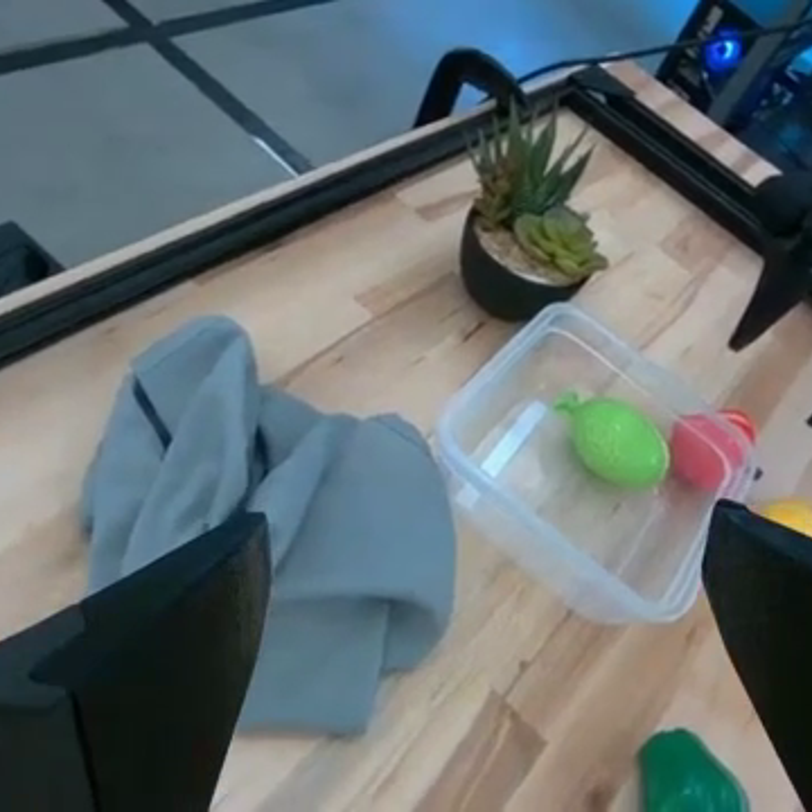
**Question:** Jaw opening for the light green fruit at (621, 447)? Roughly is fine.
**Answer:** In reality, the light green fruit at (621, 447) is 2 in wide.

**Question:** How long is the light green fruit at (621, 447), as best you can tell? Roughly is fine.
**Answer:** The object referred to as the light green fruit at (621, 447) is roughly 3 in long.

